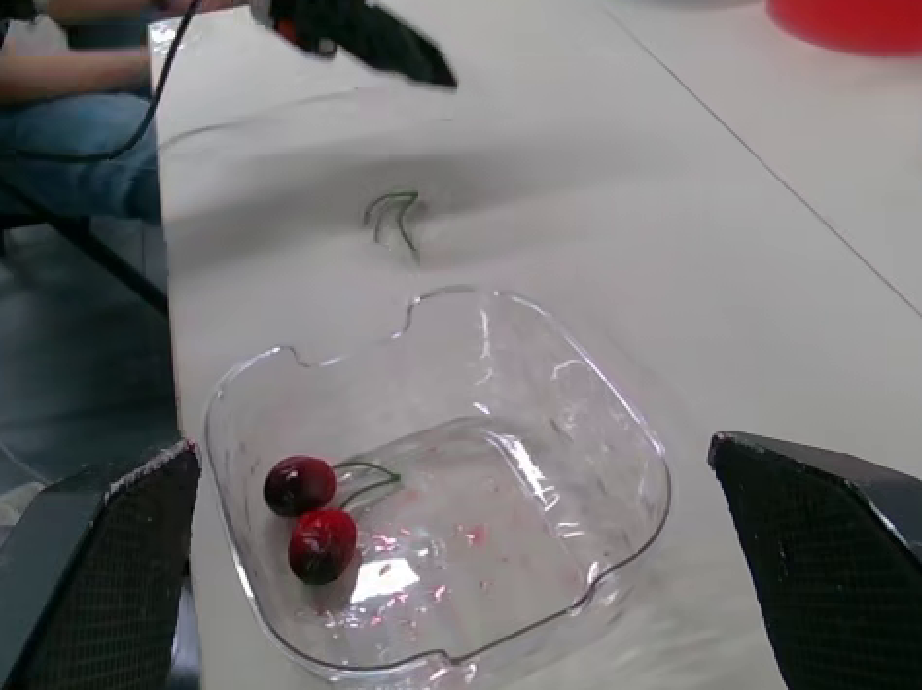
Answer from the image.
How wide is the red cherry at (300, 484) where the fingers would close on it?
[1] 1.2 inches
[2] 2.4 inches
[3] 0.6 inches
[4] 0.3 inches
[1]
